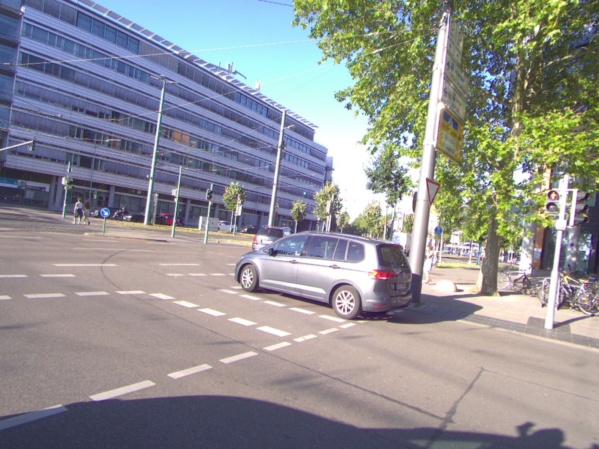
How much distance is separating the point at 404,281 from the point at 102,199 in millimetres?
58904

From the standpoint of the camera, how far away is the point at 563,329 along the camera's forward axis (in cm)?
838

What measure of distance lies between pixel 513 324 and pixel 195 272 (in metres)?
8.72

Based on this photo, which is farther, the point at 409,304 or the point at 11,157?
the point at 11,157

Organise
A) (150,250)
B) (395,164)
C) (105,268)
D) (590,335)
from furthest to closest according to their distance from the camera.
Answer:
(395,164) → (150,250) → (105,268) → (590,335)

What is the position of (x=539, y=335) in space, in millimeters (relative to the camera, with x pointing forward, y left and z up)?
(7886, -5391, -2388)

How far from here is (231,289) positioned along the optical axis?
9.25m

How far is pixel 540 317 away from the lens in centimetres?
956

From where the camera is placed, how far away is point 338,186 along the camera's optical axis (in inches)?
1443

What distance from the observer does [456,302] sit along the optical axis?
10.8 meters

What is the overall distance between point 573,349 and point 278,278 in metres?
6.21

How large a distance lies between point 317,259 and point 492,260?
8.43 m

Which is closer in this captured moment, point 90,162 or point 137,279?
point 137,279

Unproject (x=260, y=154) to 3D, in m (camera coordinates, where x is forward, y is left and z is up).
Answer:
(73.58, 7.61, 13.18)

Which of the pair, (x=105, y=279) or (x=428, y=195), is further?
(x=428, y=195)

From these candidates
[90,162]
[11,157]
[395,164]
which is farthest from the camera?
[90,162]

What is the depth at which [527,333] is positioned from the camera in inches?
311

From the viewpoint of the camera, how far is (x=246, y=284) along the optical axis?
8.99m

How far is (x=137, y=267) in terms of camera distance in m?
10.8

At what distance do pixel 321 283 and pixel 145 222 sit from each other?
112 feet

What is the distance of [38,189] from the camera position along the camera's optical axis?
4804 cm

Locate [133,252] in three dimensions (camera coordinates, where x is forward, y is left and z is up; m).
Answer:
(14.38, 6.24, -1.01)

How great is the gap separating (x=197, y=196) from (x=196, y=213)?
3.31 m
